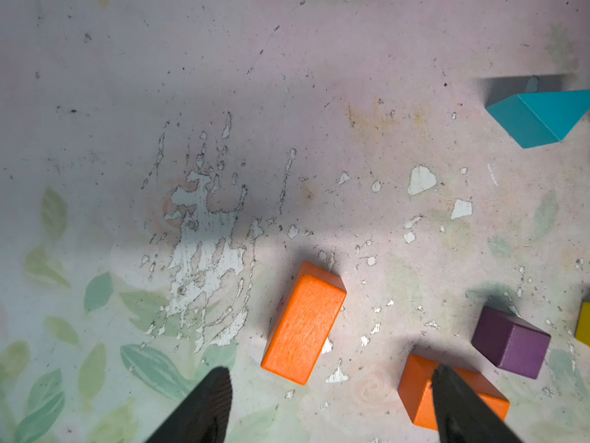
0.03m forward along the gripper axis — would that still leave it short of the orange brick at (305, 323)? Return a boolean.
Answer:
true
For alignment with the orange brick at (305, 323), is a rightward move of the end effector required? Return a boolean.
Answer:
false
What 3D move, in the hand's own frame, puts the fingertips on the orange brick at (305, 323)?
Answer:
left: 0.016m; down: 0.044m; forward: 0.053m
